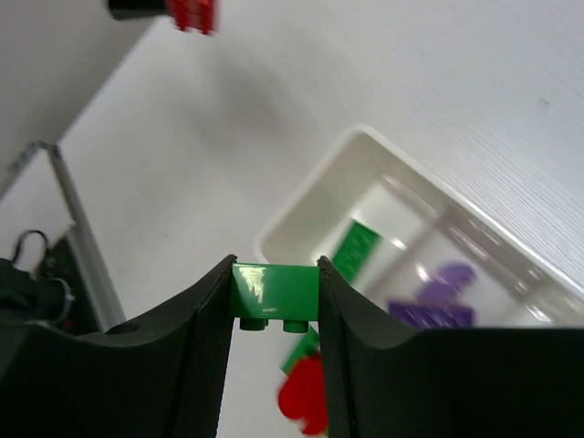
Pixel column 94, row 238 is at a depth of 55.7 cm.
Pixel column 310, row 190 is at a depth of 29.6 cm.
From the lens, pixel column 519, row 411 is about 3.0 cm away.
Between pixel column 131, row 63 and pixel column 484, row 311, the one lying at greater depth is pixel column 131, row 63.
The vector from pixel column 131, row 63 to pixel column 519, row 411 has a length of 68.3 cm.
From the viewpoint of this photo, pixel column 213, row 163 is 46.9 cm away.
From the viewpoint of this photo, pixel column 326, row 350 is 10.1 cm away.
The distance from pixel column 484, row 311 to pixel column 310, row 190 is 18.0 cm.
